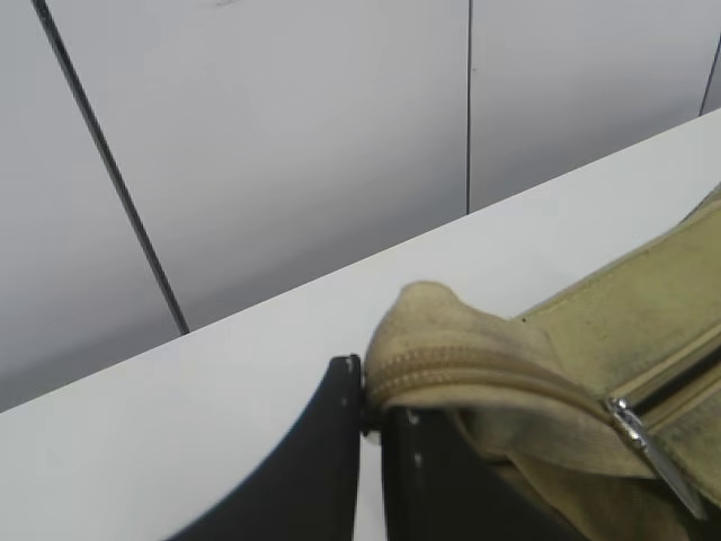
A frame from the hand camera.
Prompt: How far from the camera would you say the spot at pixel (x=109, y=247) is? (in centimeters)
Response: 48.5 centimeters

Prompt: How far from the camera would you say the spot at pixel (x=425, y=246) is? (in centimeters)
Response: 52.8 centimeters

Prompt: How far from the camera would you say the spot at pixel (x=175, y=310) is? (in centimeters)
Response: 54.7 centimeters

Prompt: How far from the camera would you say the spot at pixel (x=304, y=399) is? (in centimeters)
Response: 40.6 centimeters

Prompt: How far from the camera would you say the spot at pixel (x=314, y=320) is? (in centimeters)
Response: 46.8 centimeters

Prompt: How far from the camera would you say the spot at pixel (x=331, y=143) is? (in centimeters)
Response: 54.2 centimeters

